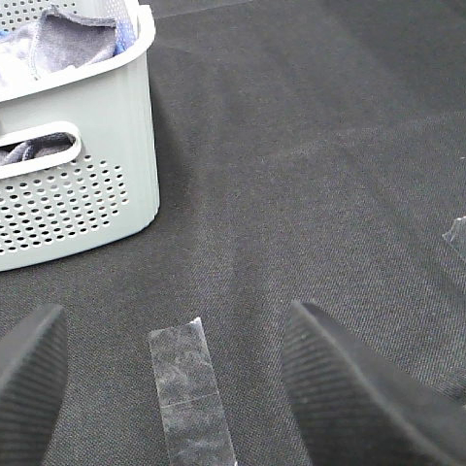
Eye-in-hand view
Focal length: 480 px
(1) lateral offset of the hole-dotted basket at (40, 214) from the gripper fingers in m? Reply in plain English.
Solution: Centering the tool tip on the hole-dotted basket at (40, 214) calls for a sideways translation of 0.10m left.
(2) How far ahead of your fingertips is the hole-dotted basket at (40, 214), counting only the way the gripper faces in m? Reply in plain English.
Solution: Depth-wise, along the approach, the hole-dotted basket at (40, 214) lies in front of the fingers by 0.26m.
